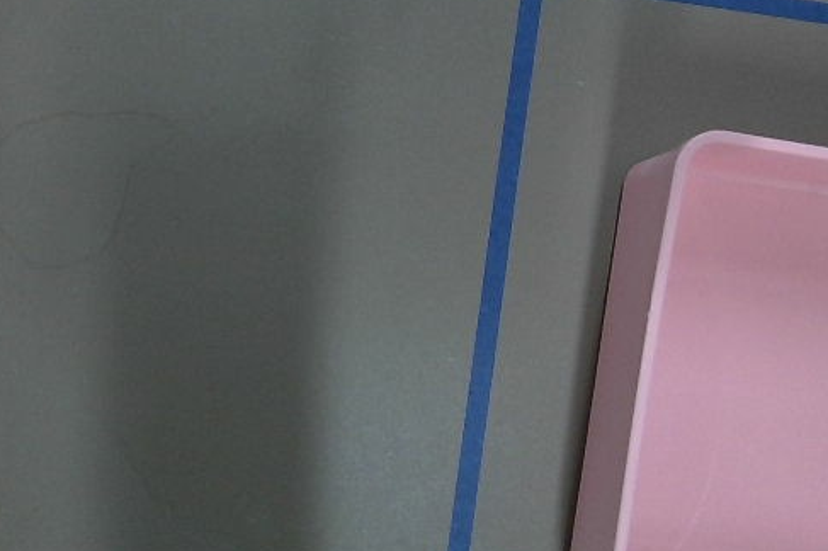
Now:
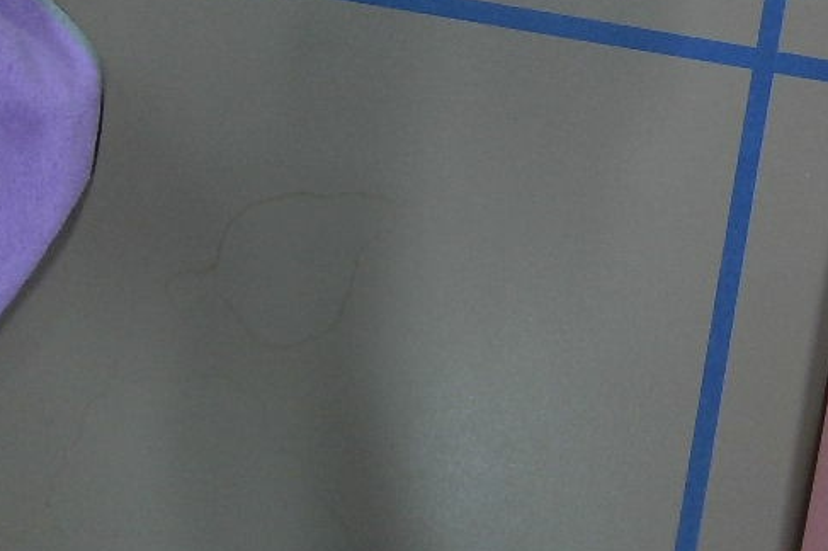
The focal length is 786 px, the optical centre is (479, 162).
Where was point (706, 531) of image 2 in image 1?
[492, 437]
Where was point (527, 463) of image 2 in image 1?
[310, 376]
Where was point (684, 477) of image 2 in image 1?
[468, 384]
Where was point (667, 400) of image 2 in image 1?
[448, 308]
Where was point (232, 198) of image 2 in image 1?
[0, 119]
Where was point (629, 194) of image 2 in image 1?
[404, 106]
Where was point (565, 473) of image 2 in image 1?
[348, 384]
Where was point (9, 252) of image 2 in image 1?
out of view
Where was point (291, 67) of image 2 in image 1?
out of view
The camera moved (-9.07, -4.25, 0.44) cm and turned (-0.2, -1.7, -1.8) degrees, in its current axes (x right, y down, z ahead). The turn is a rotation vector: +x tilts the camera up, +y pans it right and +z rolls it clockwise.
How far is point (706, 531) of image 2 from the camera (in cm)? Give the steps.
In image 1: (492, 437)
Lens distortion: small
Corrected for the turn = (492, 437) rotated by (0.2, 1.7, 1.8) degrees = (507, 435)
Parallax in x = 507 - 706 = -199 px
Pixels from centre = 507 - 479 = 28 px
Depth = (focal length · move right - pixels from centre · move ahead) / parallax = (786 · (-9.07) - 28 · 0.44) / (-199) = (-7129.02 - 12.32) / (-199) = -7141.34 / (-199) = 35.9 cm
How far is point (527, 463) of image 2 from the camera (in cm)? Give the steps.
In image 1: (310, 376)
Lens distortion: small
Corrected for the turn = (310, 376) rotated by (0.2, 1.7, 1.8) degrees = (328, 367)
Parallax in x = 328 - 527 = -199 px
Pixels from centre = 328 - 479 = -151 px
Depth = (focal length · move right - pixels from centre · move ahead) / parallax = (786 · (-9.07) - (-151) · 0.44) / (-199) = (-7129.02 - (-66.44)) / (-199) = -7062.58 / (-199) = 35.5 cm
